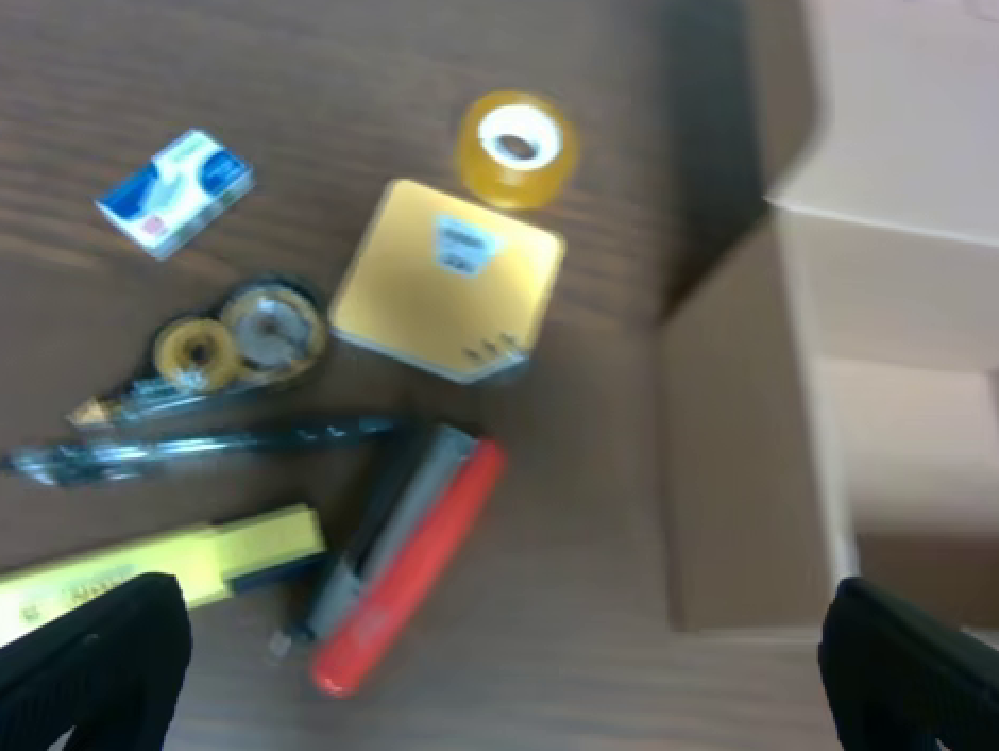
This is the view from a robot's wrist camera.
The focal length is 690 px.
**Question:** If an object sitting exactly at the photo's centre swapped places with the small blue-white carton at pixel (194, 177), which way would the small blue-white carton at pixel (194, 177) move, right or left? Answer in JSON.
**Answer:** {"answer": "right"}

**Question:** After turning this image 90 degrees to the right, is the small blue-white carton at pixel (194, 177) in the top or bottom half? Answer in JSON.
**Answer:** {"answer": "top"}

